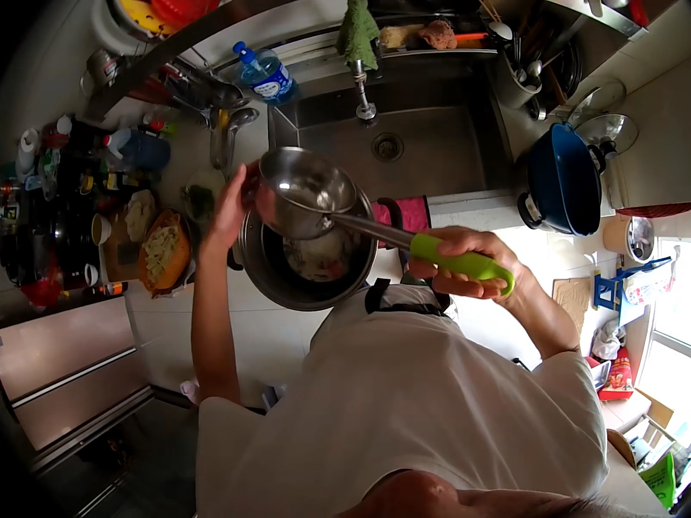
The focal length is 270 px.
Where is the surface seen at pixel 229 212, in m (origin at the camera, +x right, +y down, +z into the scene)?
(-0.164, -0.064, 0.345)

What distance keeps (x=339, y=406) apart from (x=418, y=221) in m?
0.493

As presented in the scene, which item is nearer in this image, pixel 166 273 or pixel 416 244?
pixel 416 244

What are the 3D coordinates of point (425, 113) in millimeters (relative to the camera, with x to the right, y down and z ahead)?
(294, -550, 863)

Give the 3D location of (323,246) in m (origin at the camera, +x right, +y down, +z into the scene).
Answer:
(-0.051, -0.028, 0.604)

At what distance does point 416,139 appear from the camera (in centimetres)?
100.9

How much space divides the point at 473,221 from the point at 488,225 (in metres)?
0.046

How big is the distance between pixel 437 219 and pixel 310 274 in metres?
0.353

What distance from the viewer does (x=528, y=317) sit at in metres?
0.272

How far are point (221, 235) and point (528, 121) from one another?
82.4 cm

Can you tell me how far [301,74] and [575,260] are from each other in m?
2.105

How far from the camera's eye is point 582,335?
121.5 cm

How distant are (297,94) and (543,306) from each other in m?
0.770

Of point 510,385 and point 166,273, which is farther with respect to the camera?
point 166,273

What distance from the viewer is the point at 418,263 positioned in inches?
10.93

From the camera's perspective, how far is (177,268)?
660 millimetres

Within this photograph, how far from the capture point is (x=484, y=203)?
60.3 centimetres

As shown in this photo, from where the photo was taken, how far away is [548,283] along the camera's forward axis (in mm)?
1278

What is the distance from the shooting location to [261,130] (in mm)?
701

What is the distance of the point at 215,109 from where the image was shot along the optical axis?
63.6 centimetres
